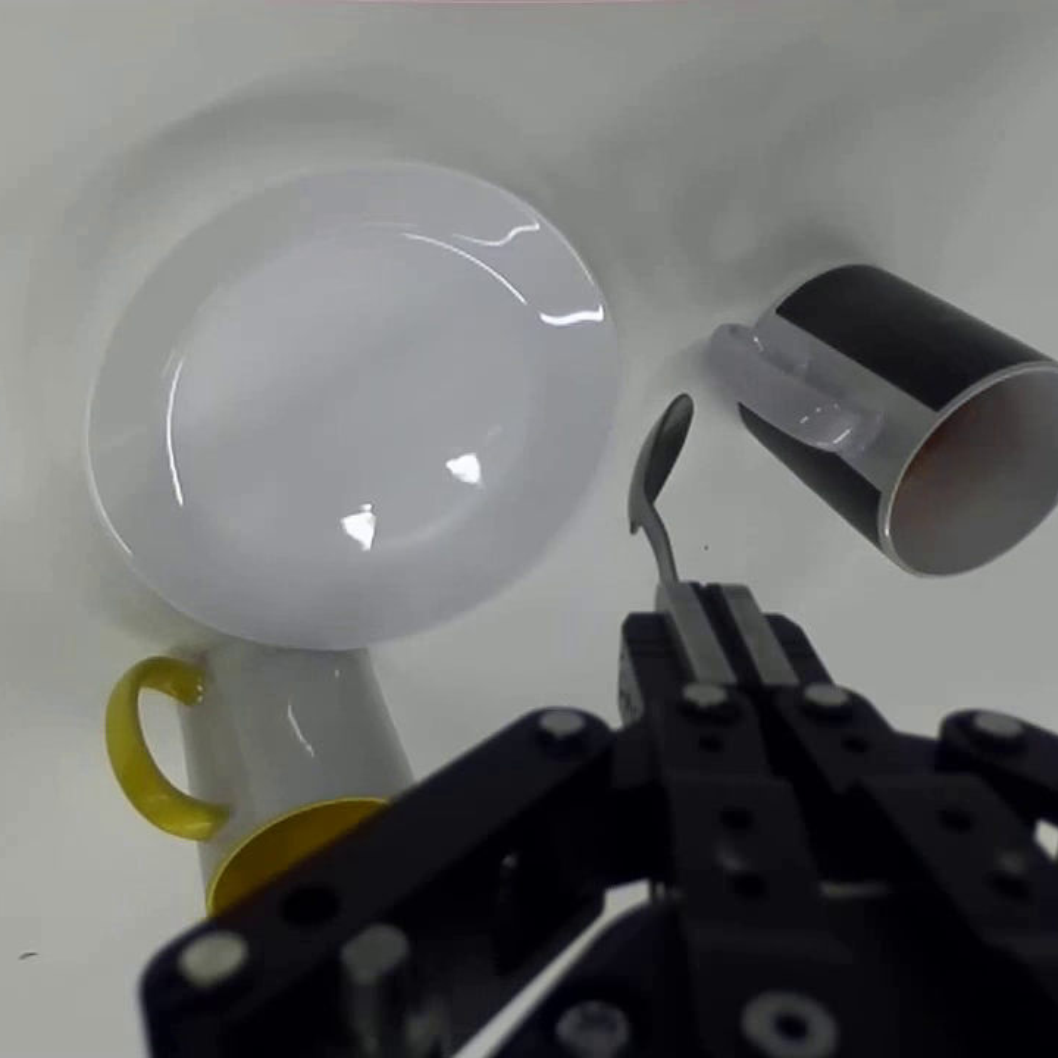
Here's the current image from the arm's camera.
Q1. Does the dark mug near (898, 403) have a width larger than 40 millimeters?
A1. Yes.

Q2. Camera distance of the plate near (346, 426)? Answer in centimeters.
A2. 36.4 centimeters.

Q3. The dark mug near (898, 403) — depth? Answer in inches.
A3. 13.4 inches.

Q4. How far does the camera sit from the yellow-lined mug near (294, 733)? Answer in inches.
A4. 14.2 inches.

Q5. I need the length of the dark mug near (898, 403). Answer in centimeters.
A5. 13.0 centimeters.

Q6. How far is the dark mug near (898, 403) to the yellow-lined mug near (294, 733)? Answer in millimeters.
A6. 239 millimeters.

